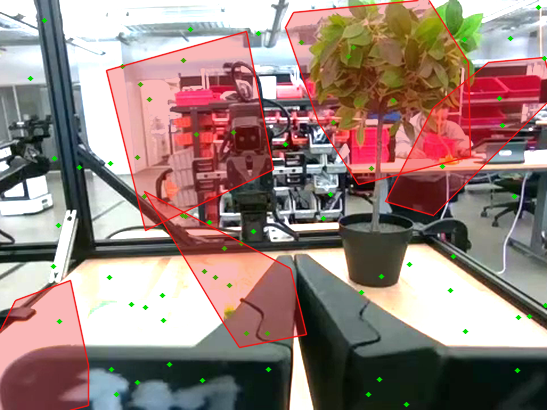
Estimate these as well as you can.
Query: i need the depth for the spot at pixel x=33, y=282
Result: 2.46 m
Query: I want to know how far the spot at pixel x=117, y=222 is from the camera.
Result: 3.44 m
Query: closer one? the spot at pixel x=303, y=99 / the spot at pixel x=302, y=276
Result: the spot at pixel x=302, y=276
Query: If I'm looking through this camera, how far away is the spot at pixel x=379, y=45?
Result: 0.46 m
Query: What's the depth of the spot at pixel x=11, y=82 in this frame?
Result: 4.55 m
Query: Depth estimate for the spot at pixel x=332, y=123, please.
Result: 2.30 m
